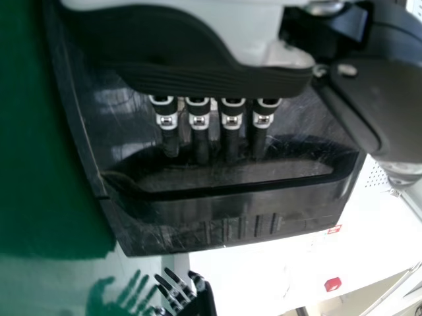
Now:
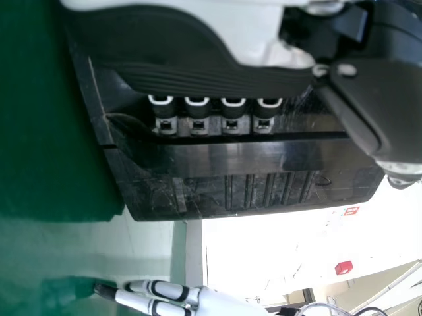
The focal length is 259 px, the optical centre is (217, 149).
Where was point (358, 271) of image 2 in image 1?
[347, 287]
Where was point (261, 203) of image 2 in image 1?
[236, 236]
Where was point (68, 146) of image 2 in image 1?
[69, 198]
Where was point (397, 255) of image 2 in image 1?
[386, 267]
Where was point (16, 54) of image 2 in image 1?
[25, 131]
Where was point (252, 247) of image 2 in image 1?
[241, 271]
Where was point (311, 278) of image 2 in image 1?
[303, 297]
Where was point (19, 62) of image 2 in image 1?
[27, 136]
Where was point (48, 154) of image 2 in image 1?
[54, 208]
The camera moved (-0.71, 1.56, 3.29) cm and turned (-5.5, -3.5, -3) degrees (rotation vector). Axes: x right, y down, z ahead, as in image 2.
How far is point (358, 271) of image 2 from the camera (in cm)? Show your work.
Match in image 1: (347, 287)
Lens distortion: too large to triangulate
Estimated depth ≈ 109.9 cm
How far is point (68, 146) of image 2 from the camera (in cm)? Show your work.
Match in image 1: (69, 198)
Lens distortion: too large to triangulate
Estimated depth ≈ 13.9 cm
